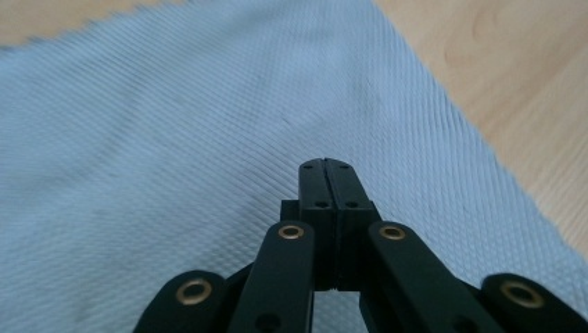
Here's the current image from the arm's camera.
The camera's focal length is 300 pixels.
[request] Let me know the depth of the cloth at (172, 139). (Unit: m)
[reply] 0.141 m
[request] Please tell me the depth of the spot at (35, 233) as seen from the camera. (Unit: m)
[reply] 0.119 m
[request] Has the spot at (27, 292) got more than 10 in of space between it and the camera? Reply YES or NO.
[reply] NO
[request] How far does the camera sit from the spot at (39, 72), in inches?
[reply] 6.0 in
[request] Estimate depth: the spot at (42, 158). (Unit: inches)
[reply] 5.2 in
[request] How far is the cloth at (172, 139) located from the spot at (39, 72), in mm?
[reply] 81 mm
